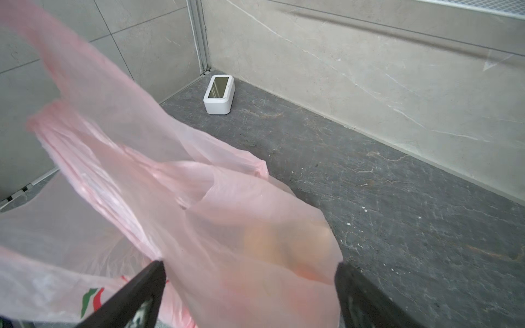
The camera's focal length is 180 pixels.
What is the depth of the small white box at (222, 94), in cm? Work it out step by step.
Actual span: about 8.2 cm
Opposite edges: (206, 91), (232, 97)
Apparent span = sqrt((232 - 206)^2 + (97 - 91)^2) = 27 px
Depth = focal length * actual span / apparent span = 180 * 8.2 / 27 = 54.7 cm
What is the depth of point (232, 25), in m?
0.59
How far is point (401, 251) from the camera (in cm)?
34.3
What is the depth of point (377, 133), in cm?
51.4
